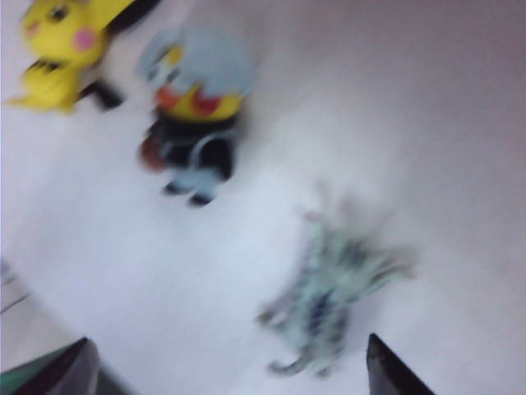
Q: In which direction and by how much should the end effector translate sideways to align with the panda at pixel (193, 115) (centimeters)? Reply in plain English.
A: I need to move sideways to line up with the panda at pixel (193, 115), and the move is 1.8 centimeters to the left.
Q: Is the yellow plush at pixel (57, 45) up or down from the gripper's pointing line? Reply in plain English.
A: In the gripper's frame, the vertical direction toward the yellow plush at pixel (57, 45) is up.
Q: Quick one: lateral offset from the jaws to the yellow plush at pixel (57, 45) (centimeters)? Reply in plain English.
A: Centering the tool tip on the yellow plush at pixel (57, 45) calls for a sideways translation of 7.7 centimeters to the left.
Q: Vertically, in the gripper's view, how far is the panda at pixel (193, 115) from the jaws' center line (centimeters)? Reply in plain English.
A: Relative to where the jaws point in the wrist view, the panda at pixel (193, 115) is 3.8 centimeters up.
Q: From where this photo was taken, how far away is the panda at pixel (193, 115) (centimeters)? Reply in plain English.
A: Measured from the camera, the panda at pixel (193, 115) is 12.8 centimeters away.
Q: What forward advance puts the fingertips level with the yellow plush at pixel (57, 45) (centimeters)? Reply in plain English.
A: To be level with the yellow plush at pixel (57, 45), the gripper must still advance 9.6 centimeters.
